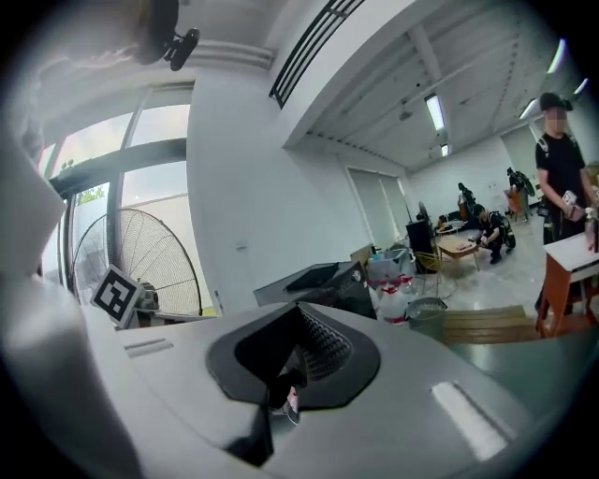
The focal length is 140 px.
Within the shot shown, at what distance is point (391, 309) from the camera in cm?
102.1

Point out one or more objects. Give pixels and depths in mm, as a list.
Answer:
- machine (324, 280): 698 mm

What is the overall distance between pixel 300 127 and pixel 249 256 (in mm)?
1525

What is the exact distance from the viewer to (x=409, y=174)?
4.243 m

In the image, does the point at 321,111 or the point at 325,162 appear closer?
the point at 321,111

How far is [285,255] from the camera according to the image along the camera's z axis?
4.557ft

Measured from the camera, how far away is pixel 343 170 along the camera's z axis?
2.261m

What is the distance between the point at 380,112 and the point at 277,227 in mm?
2292

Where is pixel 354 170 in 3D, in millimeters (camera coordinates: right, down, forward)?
(1131, -1345, 2724)

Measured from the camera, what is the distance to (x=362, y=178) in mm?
2840

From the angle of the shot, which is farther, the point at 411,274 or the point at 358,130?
the point at 358,130

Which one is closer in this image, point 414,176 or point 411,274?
point 411,274

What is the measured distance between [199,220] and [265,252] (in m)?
0.644

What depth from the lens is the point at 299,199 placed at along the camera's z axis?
1624 mm

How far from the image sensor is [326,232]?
1728 mm

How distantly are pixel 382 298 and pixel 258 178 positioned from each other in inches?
67.25

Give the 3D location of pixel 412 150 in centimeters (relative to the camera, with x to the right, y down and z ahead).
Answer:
(305.7, -231.3, 292.5)

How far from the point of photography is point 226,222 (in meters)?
1.173
